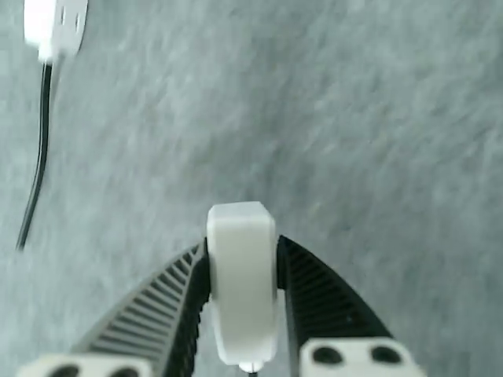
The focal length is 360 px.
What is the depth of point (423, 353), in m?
0.15
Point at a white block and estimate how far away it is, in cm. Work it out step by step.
Location: (241, 295)
Endpoints: (210, 287), (276, 286)
Span in pixels = sqrt((276 - 210)^2 + (287 - 286)^2) = 66 px
Actual span ≈ 2.2 cm
Depth = focal length * actual span / span in pixels = 360 * 2.2 / 66 = 12.0 cm
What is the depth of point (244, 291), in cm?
11.5
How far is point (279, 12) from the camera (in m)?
0.15
